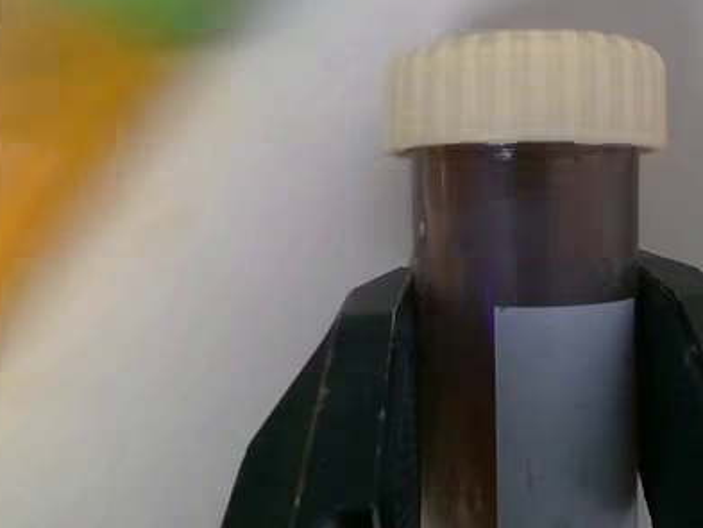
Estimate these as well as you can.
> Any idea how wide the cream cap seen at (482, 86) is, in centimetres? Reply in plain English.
A gripper closing on the cream cap seen at (482, 86) needs an opening of about 1.1 cm.
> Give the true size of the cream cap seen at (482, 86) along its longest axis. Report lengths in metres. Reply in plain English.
The longest measurement of the cream cap seen at (482, 86) is around 0.032 m.
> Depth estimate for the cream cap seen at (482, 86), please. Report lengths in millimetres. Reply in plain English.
Seen from the camera, the cream cap seen at (482, 86) lies at a depth of 75 mm.
